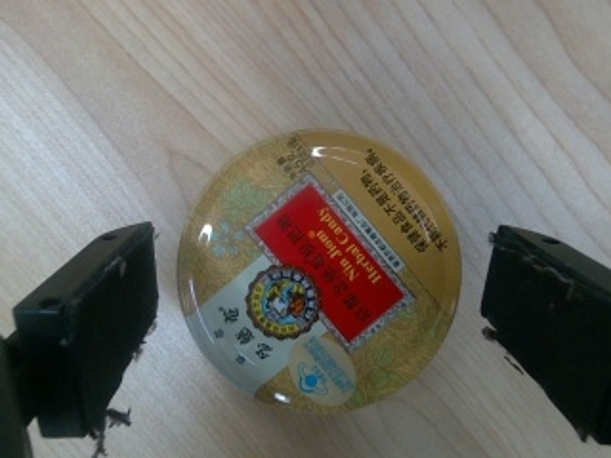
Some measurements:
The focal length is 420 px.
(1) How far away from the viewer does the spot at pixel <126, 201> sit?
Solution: 120 mm.
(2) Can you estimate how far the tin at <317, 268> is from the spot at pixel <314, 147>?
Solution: I get 29 mm.
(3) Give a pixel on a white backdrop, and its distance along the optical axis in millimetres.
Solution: I don't see a white backdrop.
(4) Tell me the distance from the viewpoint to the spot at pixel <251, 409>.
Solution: 124 mm or so.
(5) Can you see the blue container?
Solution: No
